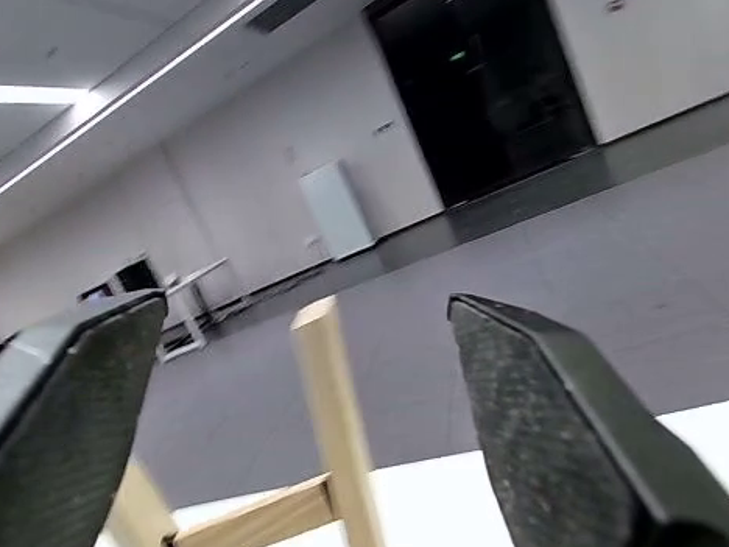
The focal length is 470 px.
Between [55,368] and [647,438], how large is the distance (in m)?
0.07

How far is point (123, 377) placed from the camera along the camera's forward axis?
0.253ft

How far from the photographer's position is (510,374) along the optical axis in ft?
0.26

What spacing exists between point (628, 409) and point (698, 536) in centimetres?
1.6

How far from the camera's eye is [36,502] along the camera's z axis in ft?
0.18

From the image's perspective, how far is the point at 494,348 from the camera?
8.4 centimetres

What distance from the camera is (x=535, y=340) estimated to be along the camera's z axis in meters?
0.07

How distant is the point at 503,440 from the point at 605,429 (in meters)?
0.02

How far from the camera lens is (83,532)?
65 millimetres

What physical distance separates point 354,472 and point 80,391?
0.15m

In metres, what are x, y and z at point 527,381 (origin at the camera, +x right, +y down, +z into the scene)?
(0.024, 0.016, 0.074)

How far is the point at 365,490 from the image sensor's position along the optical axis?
19.9cm

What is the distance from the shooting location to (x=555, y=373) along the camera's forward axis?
6.8 cm

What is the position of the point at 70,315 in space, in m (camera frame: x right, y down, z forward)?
(-0.048, 0.007, 0.072)

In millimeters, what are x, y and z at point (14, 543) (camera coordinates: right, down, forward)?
(-41, 32, 52)

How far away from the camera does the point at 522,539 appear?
0.08m

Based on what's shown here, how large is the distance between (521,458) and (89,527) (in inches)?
2.60
